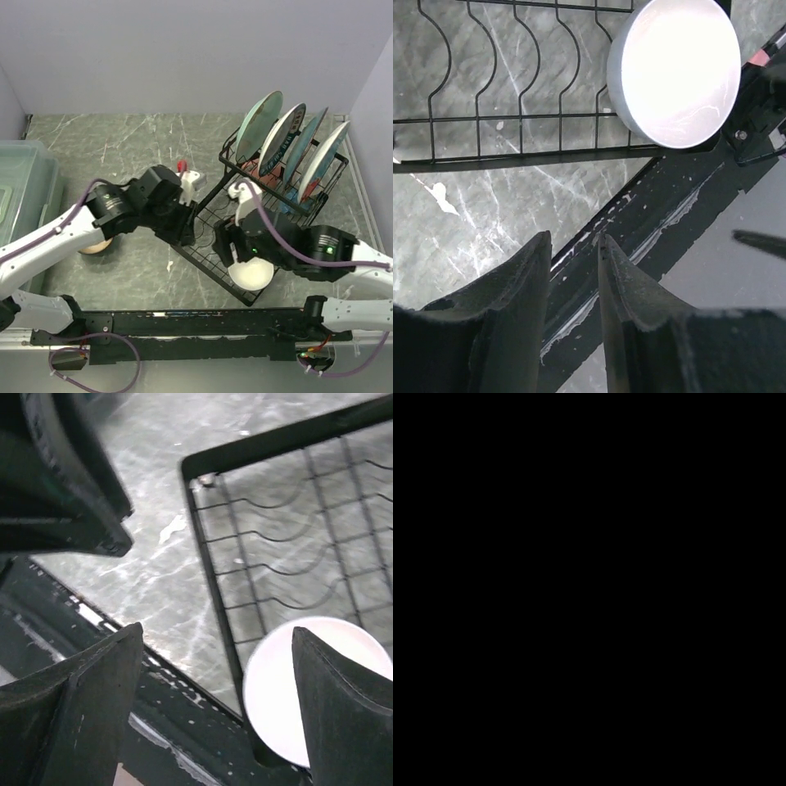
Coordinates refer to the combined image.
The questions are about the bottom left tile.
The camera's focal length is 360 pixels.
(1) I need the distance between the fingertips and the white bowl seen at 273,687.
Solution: 14.7 cm
